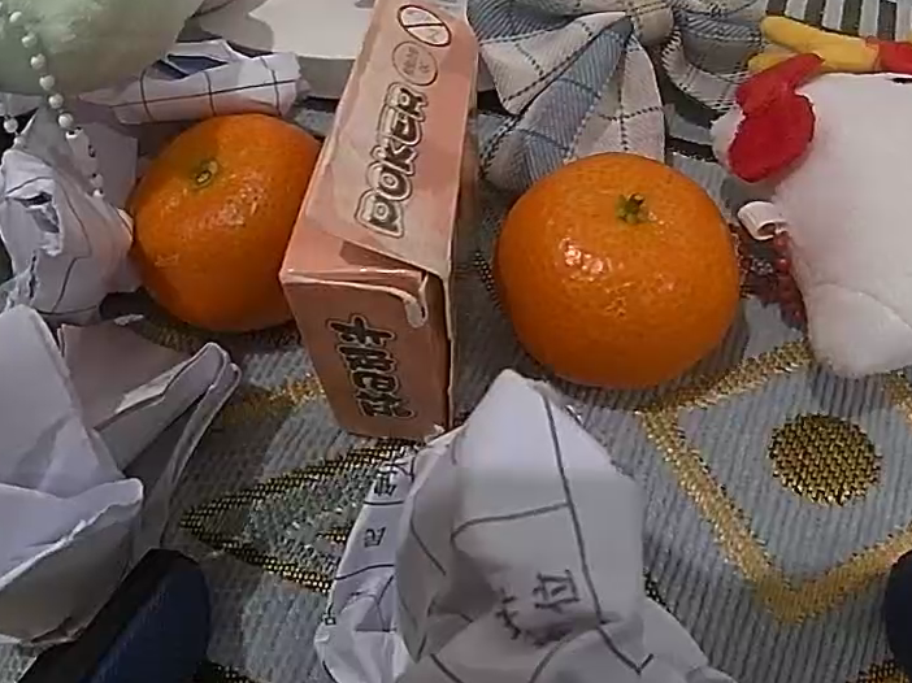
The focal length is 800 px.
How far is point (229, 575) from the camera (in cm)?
11.3
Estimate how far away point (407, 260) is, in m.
0.100
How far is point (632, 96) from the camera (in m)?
0.156
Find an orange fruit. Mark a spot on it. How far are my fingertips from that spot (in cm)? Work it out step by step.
Where the fingertips would meet: pixel (549, 534), depth ≈ 12.9 cm
Orange fruit: pixel (616, 255), depth ≈ 11.6 cm
Forward = object depth - fingertip depth = 11.6 - 12.9 = -1.3 cm
Right of the fingertips ≈ 1.0 cm
Down from the fingertips ≈ -4.5 cm
Distance = √(forward² + right² + down²) = √((-1.3)² + 1.0² + (-4.5)²) = 4.8 cm
